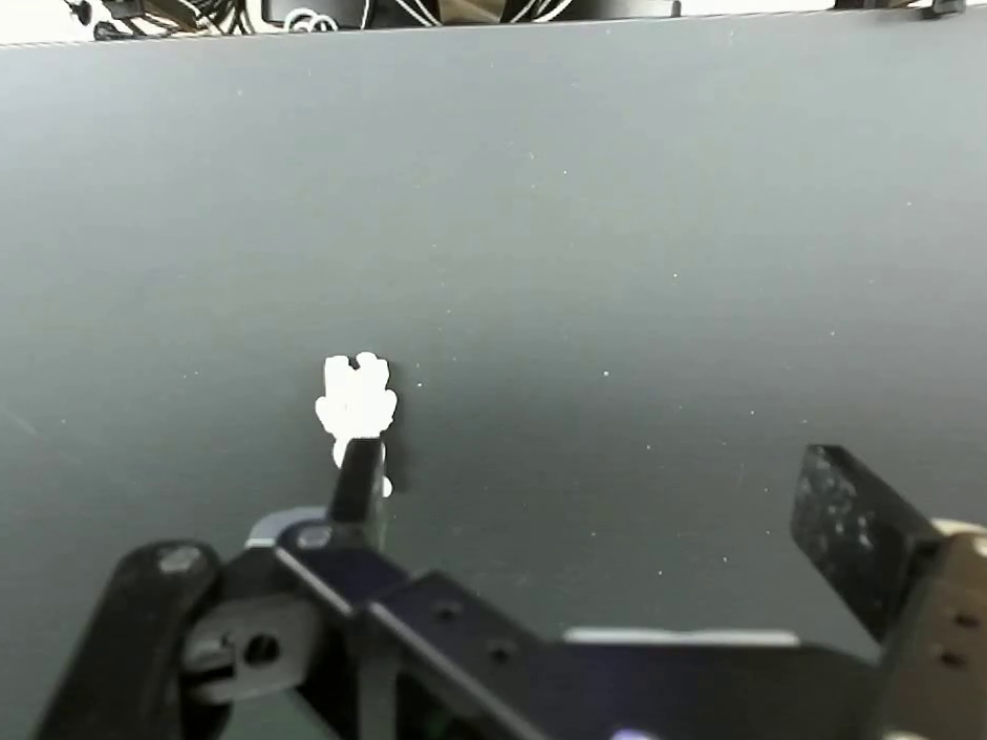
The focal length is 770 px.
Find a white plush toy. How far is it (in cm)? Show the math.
Position in the image: (355, 407)
Opposite edges: (318, 415), (396, 395)
Span in the image = sqrt((396 - 318)**2 + (415 - 395)**2) = 81 px
Physical span ~ 5.1 cm
Distance = focal length * physical span / span in the image = 770 * 5.1 / 81 = 48.5 cm
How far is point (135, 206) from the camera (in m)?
0.47
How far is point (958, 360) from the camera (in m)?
0.50
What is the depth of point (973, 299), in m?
0.49
